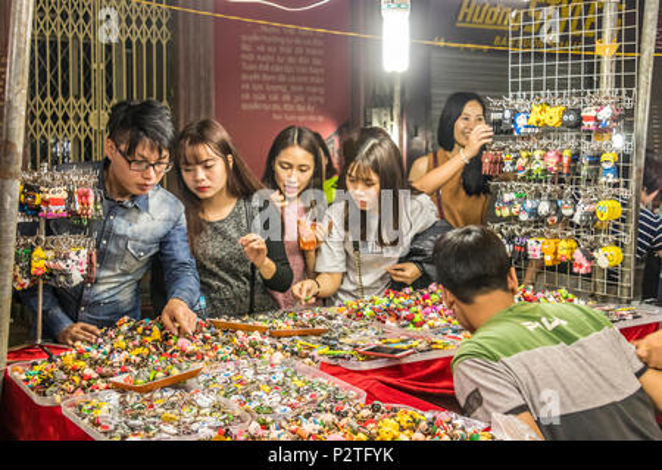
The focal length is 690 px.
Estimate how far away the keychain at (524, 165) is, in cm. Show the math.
Endpoints: (523, 149), (521, 177)
True span ≈ 17.4 cm
Span in pixels = sqrt((523 - 521)^2 + (177 - 149)^2) = 28 px
Distance = focal length * true span / span in pixels = 690 * 17.4 / 28 = 428.8 cm
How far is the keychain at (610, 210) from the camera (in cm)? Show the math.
Endpoints: (595, 210), (622, 210)
True span ≈ 16.0 cm
Span in pixels = 622 - 595 = 27 px
Distance = focal length * true span / span in pixels = 690 * 16.0 / 27 = 408.9 cm
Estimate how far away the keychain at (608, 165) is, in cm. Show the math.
Endpoints: (609, 152), (609, 182)
True span ≈ 17.9 cm
Span in pixels = 182 - 152 = 30 px
Distance = focal length * true span / span in pixels = 690 * 17.9 / 30 = 411.7 cm
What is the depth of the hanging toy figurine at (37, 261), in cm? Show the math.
Endpoints: (38, 246), (38, 277)
True span ≈ 13.9 cm
Span in pixels = 277 - 246 = 31 px
Distance = focal length * true span / span in pixels = 690 * 13.9 / 31 = 309.4 cm
